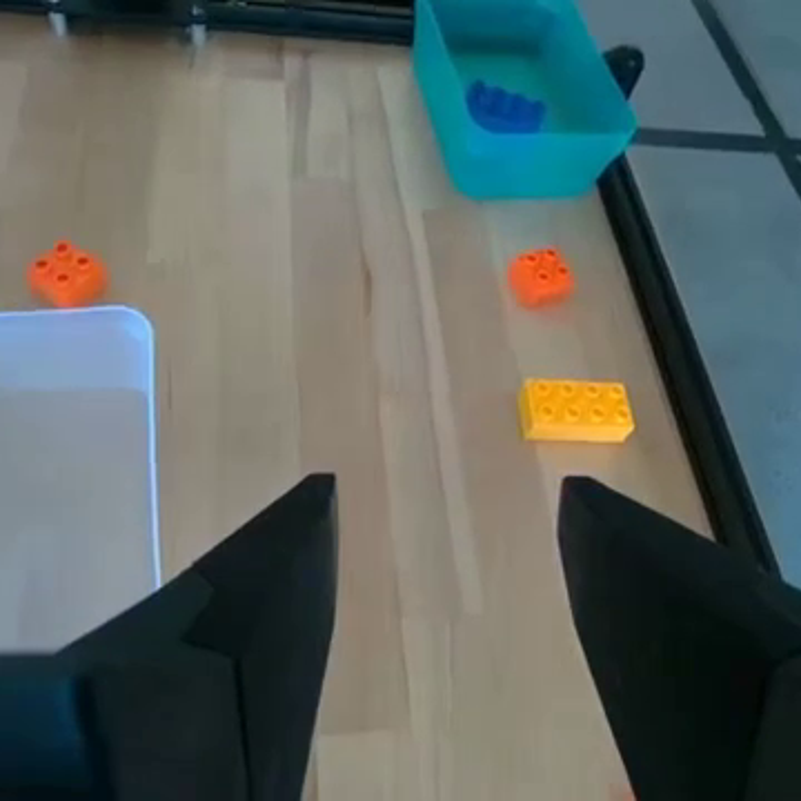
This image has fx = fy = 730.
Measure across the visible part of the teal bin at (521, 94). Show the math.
Actual span ≈ 15.0 cm
Edges: (423, 99), (626, 99)
Span in the image = 626 - 423 = 203 px
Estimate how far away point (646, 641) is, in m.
0.079
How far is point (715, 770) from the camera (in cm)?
6.7
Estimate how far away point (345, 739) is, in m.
0.346
